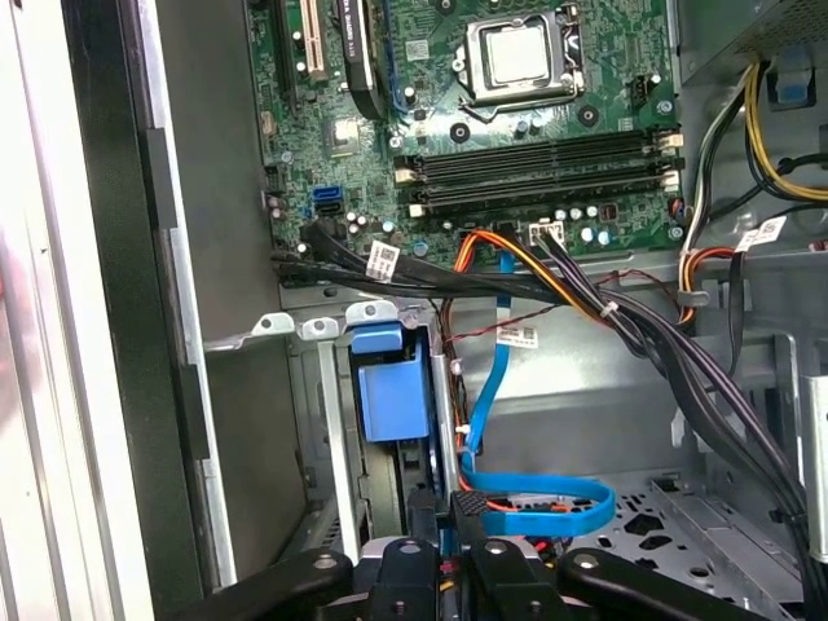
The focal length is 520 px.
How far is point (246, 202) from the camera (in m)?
0.279
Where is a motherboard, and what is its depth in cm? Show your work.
Position in the image: (423, 122)
Opposite edges: (260, 132), (679, 132)
Apparent span = 679 − 260 = 419 px
Actual span ≈ 24.2 cm
Depth = focal length × actual span / apparent span = 520 × 24.2 / 419 = 30.0 cm
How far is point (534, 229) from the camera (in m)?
0.286
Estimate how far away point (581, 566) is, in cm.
10.1
